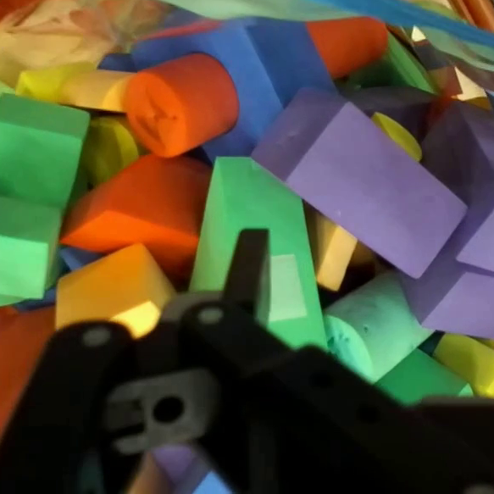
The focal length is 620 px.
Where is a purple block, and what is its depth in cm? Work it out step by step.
Location: (364, 180)
Opposite edges: (280, 112), (444, 243)
Size in the image = sqrt((444 - 280)^2 + (243 - 112)^2) = 210 px
True size ≈ 8.2 cm
Distance from the camera = focal length * true size / size in the image = 620 * 8.2 / 210 = 24.2 cm
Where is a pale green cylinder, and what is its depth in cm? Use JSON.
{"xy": [378, 324], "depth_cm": 26.1}
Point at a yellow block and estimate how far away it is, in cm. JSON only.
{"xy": [488, 368], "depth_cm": 28.4}
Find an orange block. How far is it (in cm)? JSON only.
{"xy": [114, 286], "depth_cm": 24.1}
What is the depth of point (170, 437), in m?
0.114
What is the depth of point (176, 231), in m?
0.255
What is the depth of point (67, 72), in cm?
28.0
